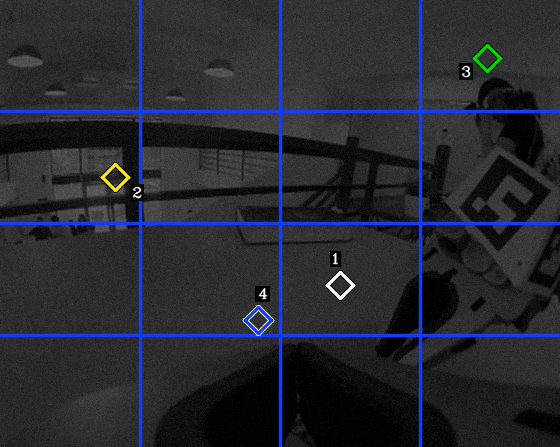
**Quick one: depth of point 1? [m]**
0.4 m

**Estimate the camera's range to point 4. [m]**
0.3 m

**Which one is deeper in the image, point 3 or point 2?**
Point 2

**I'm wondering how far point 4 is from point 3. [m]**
3.6 m

